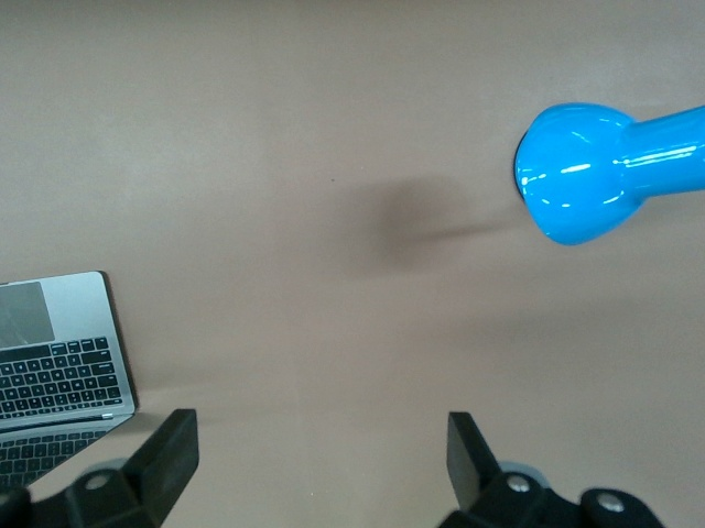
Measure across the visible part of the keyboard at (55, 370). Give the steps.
Physical size ≈ 10.2 cm
Edge pixels: (52, 343), (61, 412)
Size in the image = √((61 − 52)² + (412 − 343)²) = 70 px
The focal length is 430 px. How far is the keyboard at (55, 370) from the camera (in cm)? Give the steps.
Depth = focal length × physical size / size in the image = 430 × 10.2 / 70 = 62.7 cm
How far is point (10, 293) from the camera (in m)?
0.575
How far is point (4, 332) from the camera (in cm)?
58.3
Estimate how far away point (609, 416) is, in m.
0.628
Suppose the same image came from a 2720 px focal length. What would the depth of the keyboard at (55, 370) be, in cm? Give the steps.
Depth = focal length × physical size / size in the image = 2720 × 10.2 / 70 = 396.3 cm
